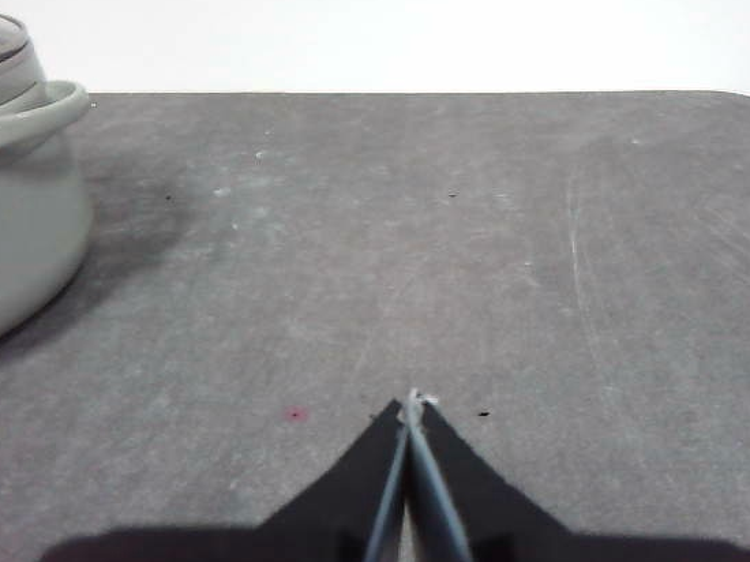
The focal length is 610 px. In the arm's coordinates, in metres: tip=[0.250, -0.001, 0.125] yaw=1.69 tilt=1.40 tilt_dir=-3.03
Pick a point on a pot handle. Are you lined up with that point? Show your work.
Pot handle: pixel (0, 131)
Where the gripper would land if lowered vertically: below the image
Error right in the image ≈ -0.181 m
Error up in the image ≈ 0.167 m
Image right, in the arm's axes = (cos(yaw), sin(yaw)) = (cos(1.69), sin(1.69)) = (-0.119, 0.993)
Image up, in the arm's axes = (-sin(yaw), cos(yaw)) = (-0.993, -0.119)
Move = error right * image right + error up * image up = -0.181 * (-0.119, 0.993) + 0.167 * (-0.993, -0.119) = (-0.144, -0.200) m
New position = tip + move = (0.250, -0.001) + (-0.144, -0.200) = (0.106, -0.201) m
Length of the move = sqrt((-0.144)^2 + (-0.200)^2) = 0.246 m
Lined up (within 0.02 m)? 0.246 >= 0.02, so no
